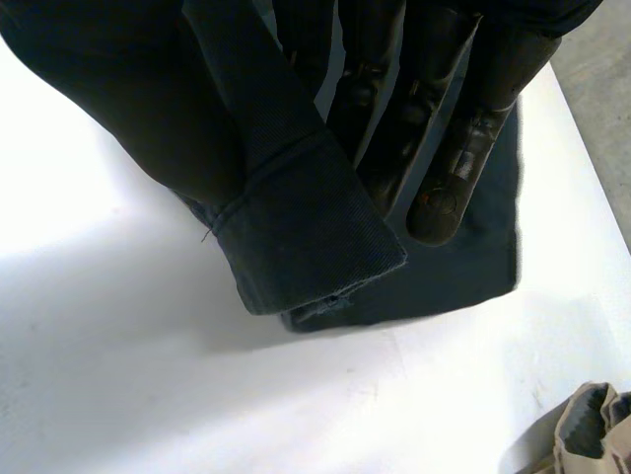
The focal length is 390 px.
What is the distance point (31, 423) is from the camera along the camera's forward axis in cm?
17.9

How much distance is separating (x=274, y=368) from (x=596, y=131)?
67.9 centimetres

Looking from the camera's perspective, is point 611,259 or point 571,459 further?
point 611,259

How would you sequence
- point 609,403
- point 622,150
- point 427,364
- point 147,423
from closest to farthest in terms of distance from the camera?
point 147,423 < point 427,364 < point 609,403 < point 622,150

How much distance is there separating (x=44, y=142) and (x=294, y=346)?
0.191 meters

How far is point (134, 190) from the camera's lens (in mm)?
233

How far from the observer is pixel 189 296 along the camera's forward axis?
0.764ft

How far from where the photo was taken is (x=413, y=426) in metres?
0.290

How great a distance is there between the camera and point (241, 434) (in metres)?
0.225

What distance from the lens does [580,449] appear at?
0.315 metres

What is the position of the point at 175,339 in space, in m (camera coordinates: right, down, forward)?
(-0.078, 0.060, 0.222)

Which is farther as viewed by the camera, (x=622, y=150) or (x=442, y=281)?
(x=622, y=150)

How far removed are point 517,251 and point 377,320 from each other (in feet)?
0.749

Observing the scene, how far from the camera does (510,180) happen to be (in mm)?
468

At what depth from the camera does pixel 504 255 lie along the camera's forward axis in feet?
1.368

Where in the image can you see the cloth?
[307, 248]

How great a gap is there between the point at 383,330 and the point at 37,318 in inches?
8.80

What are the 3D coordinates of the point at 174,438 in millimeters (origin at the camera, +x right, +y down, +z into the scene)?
(-74, 110, 207)
